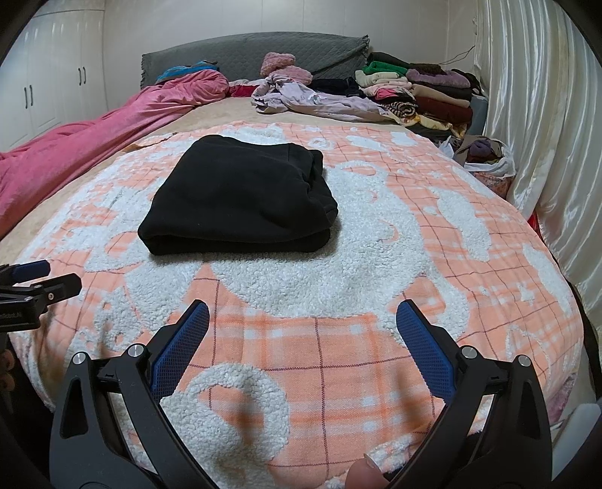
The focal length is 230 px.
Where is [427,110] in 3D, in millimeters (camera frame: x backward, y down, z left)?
(-1328, -955, -938)

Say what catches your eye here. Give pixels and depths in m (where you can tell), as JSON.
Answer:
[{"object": "grey quilted headboard", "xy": [248, 49], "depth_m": 1.483}, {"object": "crumpled pink velvet quilt", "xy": [93, 143]}, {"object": "orange-and-white plaid fleece blanket", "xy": [338, 346], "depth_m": 0.155}, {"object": "folded black fleece garment", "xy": [240, 199], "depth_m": 0.215}, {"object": "loose pale lilac garment", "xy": [312, 100], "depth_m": 0.909}, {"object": "white satin curtain", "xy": [534, 124]}]

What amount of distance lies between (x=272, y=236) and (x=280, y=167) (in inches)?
3.09

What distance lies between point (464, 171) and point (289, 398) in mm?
587

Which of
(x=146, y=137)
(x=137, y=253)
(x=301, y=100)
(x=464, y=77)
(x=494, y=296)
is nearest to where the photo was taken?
(x=494, y=296)

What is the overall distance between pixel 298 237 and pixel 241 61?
6.873ft

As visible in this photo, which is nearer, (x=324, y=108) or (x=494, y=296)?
(x=494, y=296)

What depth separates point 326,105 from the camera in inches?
30.94

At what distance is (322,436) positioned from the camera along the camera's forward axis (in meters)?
0.11

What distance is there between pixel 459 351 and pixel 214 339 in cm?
15.8

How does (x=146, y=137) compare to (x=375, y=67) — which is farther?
(x=375, y=67)

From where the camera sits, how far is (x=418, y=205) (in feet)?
0.98

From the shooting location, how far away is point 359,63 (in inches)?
61.83

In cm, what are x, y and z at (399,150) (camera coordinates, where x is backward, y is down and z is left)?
(-51.1, -22.3, -24.8)

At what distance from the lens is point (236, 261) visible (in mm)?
209

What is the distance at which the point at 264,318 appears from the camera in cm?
17.1

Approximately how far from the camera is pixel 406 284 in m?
0.19

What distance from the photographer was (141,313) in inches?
6.30
